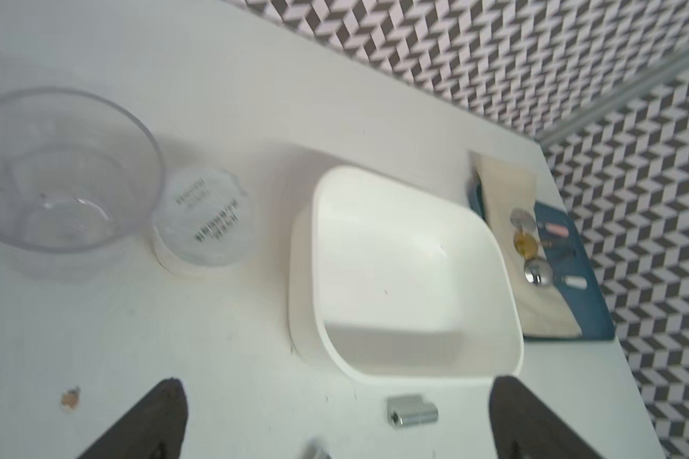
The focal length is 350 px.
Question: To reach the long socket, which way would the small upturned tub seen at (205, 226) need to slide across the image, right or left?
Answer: right

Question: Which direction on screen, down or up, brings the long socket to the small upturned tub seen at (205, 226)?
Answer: up

